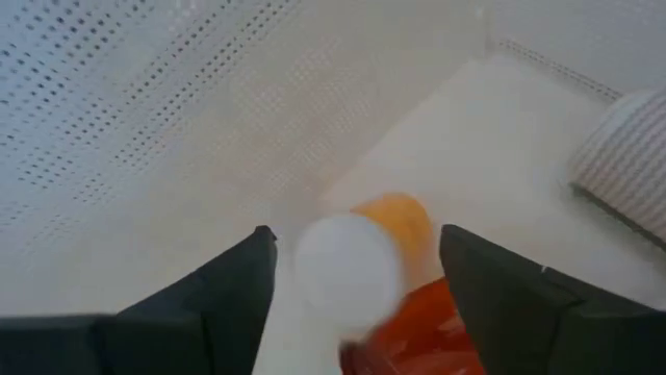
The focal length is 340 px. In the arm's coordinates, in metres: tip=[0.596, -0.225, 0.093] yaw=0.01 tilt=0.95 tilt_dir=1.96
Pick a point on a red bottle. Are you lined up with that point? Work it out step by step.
Red bottle: at (411, 313)
Where the gripper would land if lowered straight down: (421, 288)
Offset right in the image ≈ -0.005 m
Offset up in the image ≈ -0.012 m
Image right, in the arm's axes = (cos(yaw), sin(yaw)) = (cos(0.01), sin(0.01)) = (1.000, 0.010)
Image up, in the arm's axes = (-sin(yaw), cos(yaw)) = (-0.010, 1.000)
Move = offset right · image right + offset up · image up = -0.005 · (1.000, 0.010) + (-0.012) · (-0.010, 1.000) = (-0.005, -0.012) m
Goal = tip + move = (0.596, -0.225) + (-0.005, -0.012) = (0.591, -0.237) m
Distance to move = √((-0.005)² + (-0.012)²) = 0.013 m
Lined up (within 0.02 m)? 0.013 < 0.02, so yes
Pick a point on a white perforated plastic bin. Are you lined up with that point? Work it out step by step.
White perforated plastic bin: at (156, 115)
Where the gripper would land if lowered straight down: (421, 288)
Offset right in the image ≈ -0.081 m
Offset up in the image ≈ 0.061 m
Image right, in the arm's axes = (cos(yaw), sin(yaw)) = (cos(0.01), sin(0.01)) = (1.000, 0.010)
Image up, in the arm's axes = (-sin(yaw), cos(yaw)) = (-0.010, 1.000)
Move = offset right · image right + offset up · image up = -0.081 · (1.000, 0.010) + 0.061 · (-0.010, 1.000) = (-0.082, 0.060) m
Goal = tip + move = (0.596, -0.225) + (-0.082, 0.060) = (0.514, -0.165) m
Distance to move = √((-0.082)² + 0.060²) = 0.102 m
Lined up (within 0.02 m)? 0.102 ≥ 0.02, so no
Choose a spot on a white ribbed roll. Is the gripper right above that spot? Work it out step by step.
White ribbed roll: at (622, 156)
Where the gripper would land if lowered straight down: (421, 288)
Offset right in the image ≈ 0.089 m
Offset up in the image ≈ 0.037 m
Image right, in the arm's axes = (cos(yaw), sin(yaw)) = (cos(0.01), sin(0.01)) = (1.000, 0.010)
Image up, in the arm's axes = (-sin(yaw), cos(yaw)) = (-0.010, 1.000)
Move = offset right · image right + offset up · image up = 0.089 · (1.000, 0.010) + 0.037 · (-0.010, 1.000) = (0.089, 0.038) m
Goal = tip + move = (0.596, -0.225) + (0.089, 0.038) = (0.685, -0.187) m
Distance to move = √(0.089² + 0.038²) = 0.097 m
Lined up (within 0.02 m)? 0.097 ≥ 0.02, so no
